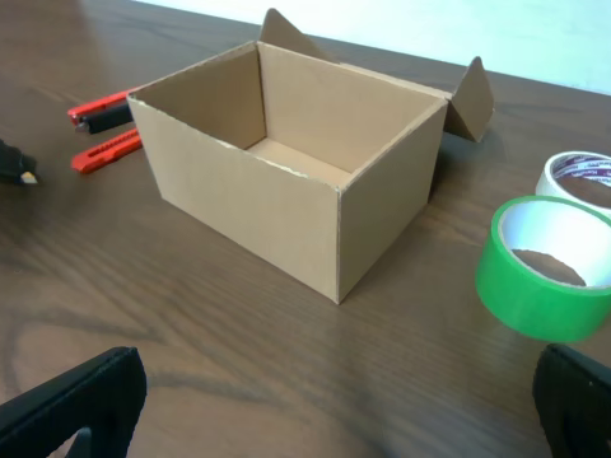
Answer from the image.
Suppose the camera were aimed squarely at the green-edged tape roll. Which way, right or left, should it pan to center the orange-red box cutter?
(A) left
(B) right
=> (A) left
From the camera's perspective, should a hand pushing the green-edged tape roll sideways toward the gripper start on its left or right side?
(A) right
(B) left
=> (A) right
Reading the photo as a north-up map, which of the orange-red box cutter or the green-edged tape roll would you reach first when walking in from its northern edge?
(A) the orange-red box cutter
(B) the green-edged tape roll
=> (A) the orange-red box cutter
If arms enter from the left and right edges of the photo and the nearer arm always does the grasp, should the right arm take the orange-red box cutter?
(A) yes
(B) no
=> (B) no
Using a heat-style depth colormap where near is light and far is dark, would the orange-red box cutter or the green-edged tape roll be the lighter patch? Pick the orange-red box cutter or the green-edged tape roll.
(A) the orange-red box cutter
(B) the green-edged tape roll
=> (B) the green-edged tape roll
